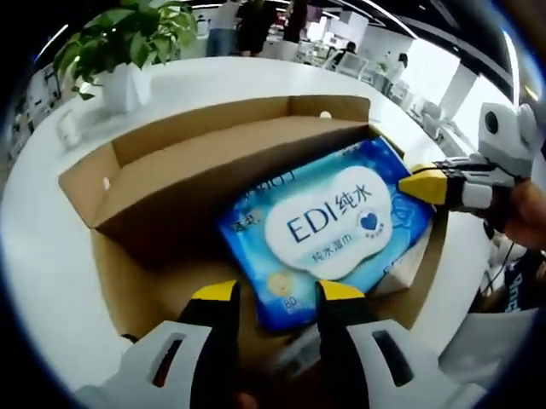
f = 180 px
Q: Which of these two is further from the camera: the spot at (339, 293), the spot at (341, 145)?
A: the spot at (341, 145)
Q: How far is the spot at (341, 145) to the spot at (250, 297)?
A: 17.7 centimeters
Q: the depth at the spot at (216, 290)?
A: 8.9 centimeters
Q: What's the camera's distance to the spot at (378, 204)?
A: 13.0 centimeters
Q: what is distance of the spot at (263, 142) to the camera
A: 13.6 centimeters
Q: From the camera, how far is the spot at (250, 297)?
A: 13.7 centimeters
